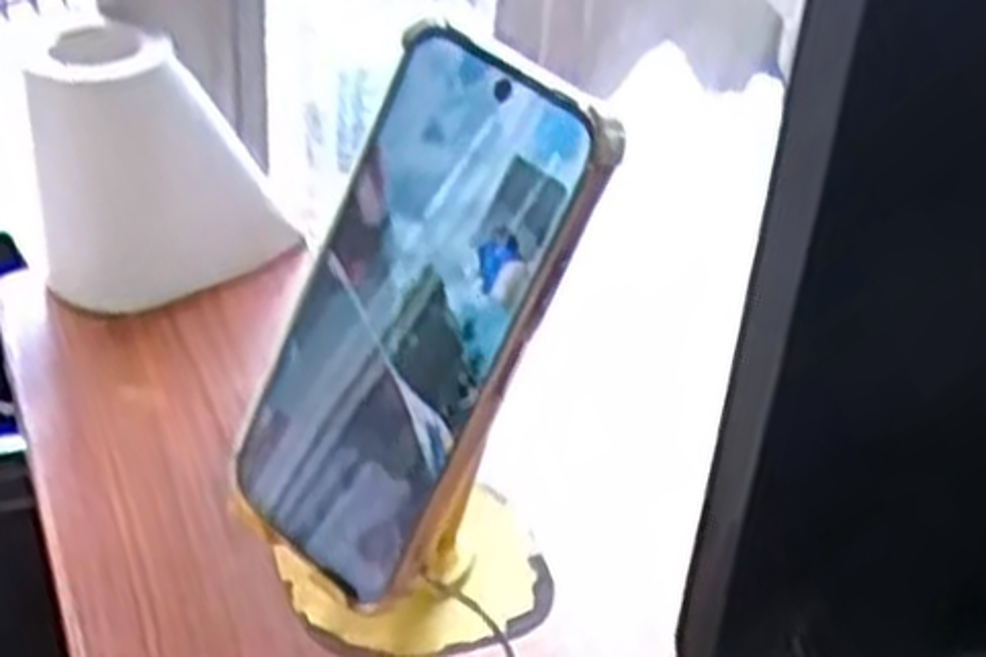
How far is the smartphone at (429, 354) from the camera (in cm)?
47.7
